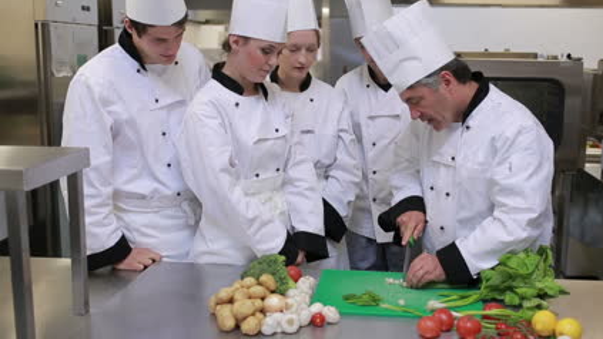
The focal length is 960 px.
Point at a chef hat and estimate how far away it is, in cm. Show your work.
Location: (408, 46)
Endpoints: (382, 70), (435, 22)
Span in the image = √((435 − 382)² + (70 − 22)²) = 72 px
Real span ≈ 22.9 cm
Distance from the camera = focal length × real span / span in the image = 960 × 22.9 / 72 = 305.3 cm
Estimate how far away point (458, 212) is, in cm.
309.8
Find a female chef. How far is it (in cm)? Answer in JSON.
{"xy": [250, 144], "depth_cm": 310.6}
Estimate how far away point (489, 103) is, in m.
3.052
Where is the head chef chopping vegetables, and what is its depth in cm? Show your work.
Location: (461, 157)
Endpoints: (412, 6), (492, 265)
Span in the image = √((492 − 412)² + (265 − 6)²) = 271 px
Real span ≈ 85.8 cm
Distance from the camera = focal length × real span / span in the image = 960 × 85.8 / 271 = 303.9 cm
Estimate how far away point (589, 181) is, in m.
4.572
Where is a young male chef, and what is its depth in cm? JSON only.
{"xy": [371, 131], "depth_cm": 380.3}
